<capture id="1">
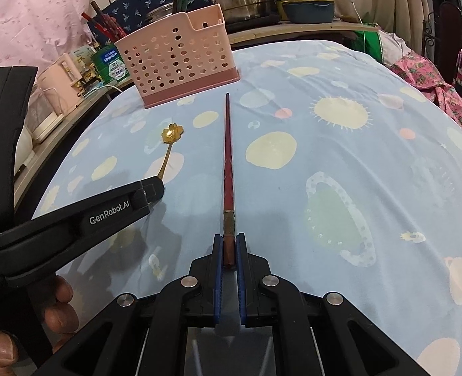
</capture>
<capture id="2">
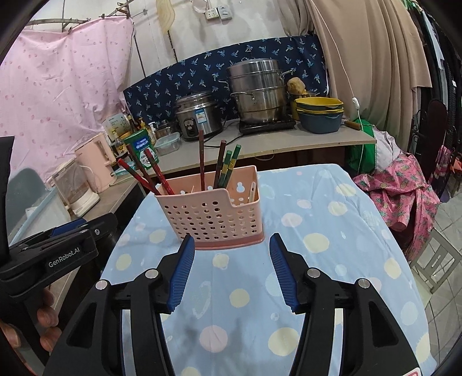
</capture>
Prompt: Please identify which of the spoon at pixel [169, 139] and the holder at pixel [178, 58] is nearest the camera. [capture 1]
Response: the spoon

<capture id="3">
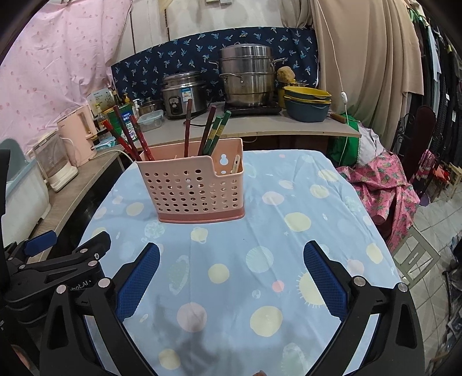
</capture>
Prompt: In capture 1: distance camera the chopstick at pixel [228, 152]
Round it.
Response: 18 centimeters

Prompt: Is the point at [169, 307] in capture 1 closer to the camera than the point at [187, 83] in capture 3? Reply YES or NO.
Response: YES

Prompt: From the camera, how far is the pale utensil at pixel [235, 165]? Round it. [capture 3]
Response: 33 centimeters

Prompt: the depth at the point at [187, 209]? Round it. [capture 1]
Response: 16 centimeters

